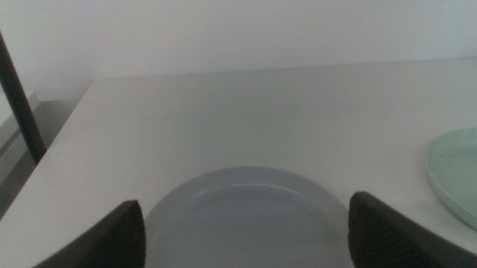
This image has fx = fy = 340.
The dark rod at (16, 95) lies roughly 39 centimetres from the fingertips.
